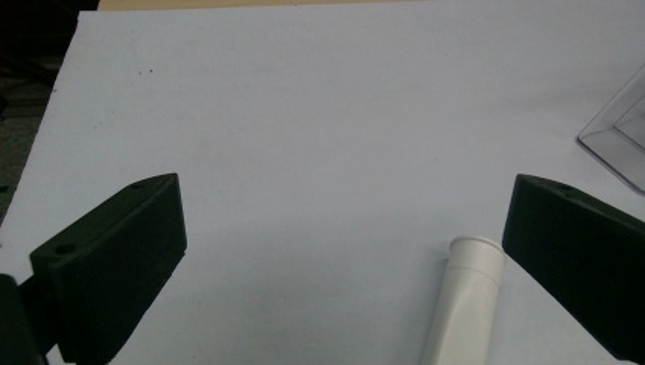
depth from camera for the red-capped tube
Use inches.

red-capped tube not visible

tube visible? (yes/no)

yes

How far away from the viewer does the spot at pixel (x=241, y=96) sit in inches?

9.8

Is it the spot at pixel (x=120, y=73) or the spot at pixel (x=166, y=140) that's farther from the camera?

spot at pixel (x=120, y=73)

